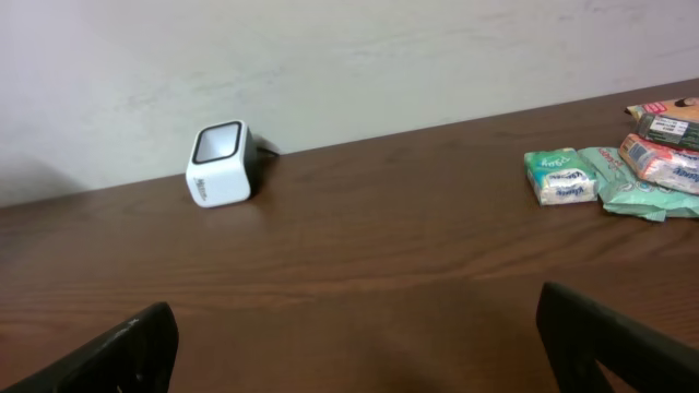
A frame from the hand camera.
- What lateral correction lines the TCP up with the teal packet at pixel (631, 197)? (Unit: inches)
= right 10
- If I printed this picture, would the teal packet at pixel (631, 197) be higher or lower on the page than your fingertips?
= higher
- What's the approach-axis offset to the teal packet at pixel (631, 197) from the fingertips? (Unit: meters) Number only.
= 0.22
